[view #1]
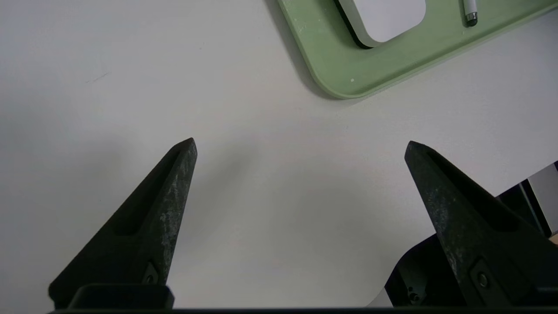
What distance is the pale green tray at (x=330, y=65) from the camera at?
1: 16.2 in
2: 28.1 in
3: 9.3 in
3: 9.3 in
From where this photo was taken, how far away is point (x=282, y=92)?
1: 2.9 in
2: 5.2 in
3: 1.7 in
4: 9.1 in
4: 9.1 in
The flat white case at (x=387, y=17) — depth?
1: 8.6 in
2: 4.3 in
1: 8.6 in
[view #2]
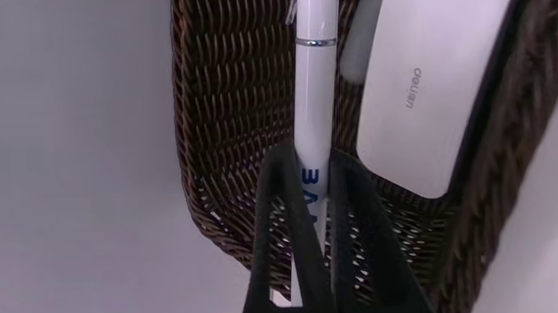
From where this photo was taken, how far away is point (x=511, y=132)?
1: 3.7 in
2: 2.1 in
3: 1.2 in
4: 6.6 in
4: 6.6 in
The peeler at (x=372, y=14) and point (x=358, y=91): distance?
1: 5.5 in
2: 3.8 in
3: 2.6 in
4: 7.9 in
3: 2.6 in
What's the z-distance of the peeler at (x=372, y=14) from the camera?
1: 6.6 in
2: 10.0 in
2: 10.0 in
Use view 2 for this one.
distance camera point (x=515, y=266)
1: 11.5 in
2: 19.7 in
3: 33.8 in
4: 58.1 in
1: 11.5 in
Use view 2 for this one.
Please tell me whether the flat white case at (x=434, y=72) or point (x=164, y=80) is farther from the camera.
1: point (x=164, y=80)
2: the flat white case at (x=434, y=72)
1: point (x=164, y=80)
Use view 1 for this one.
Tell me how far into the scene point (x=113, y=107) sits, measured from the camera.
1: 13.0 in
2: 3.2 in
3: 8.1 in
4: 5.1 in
3: 8.1 in
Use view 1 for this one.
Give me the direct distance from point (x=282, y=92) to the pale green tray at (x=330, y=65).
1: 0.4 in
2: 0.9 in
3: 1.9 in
3: 1.9 in
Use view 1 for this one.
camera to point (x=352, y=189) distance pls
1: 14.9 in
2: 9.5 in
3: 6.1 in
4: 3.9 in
2: 9.5 in
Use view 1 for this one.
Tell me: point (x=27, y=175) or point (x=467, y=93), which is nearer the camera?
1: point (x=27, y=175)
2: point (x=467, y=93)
1: point (x=27, y=175)
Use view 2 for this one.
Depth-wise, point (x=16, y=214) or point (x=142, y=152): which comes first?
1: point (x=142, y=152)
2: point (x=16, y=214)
2: point (x=16, y=214)
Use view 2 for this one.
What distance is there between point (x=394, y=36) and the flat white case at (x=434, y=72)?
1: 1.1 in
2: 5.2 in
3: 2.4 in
1: 1.1 in
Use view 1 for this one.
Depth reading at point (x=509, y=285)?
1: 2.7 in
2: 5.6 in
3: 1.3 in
1: 2.7 in
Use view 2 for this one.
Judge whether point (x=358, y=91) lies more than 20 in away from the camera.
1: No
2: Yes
1: No
